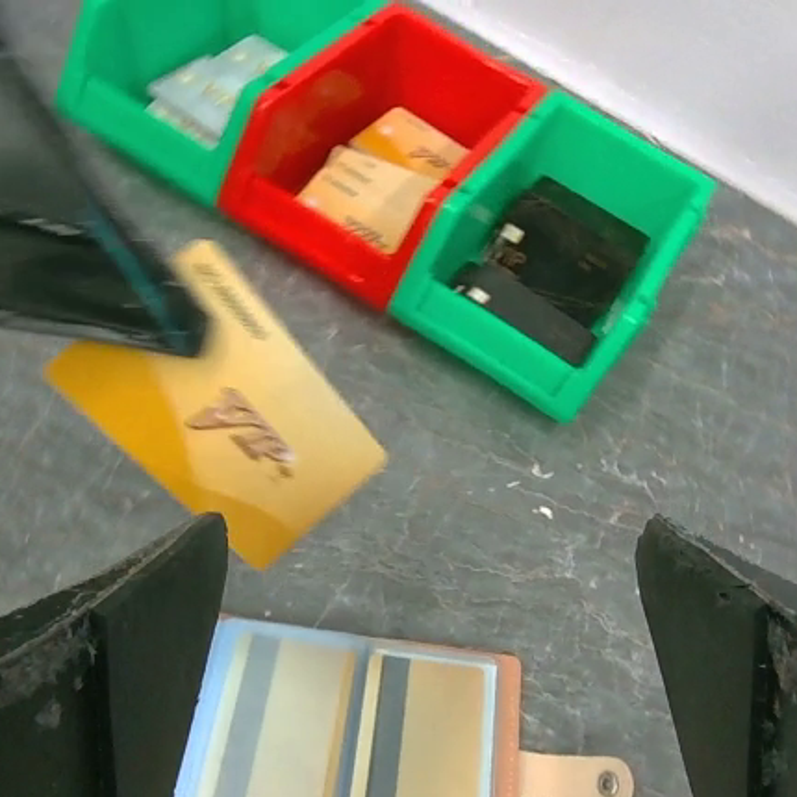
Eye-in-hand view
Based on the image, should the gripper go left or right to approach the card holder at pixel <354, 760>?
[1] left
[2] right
1

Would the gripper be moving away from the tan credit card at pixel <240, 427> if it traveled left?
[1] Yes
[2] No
2

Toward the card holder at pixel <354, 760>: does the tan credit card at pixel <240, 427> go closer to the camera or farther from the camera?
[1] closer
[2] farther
2

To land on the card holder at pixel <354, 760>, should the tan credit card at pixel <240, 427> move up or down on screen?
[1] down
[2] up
1

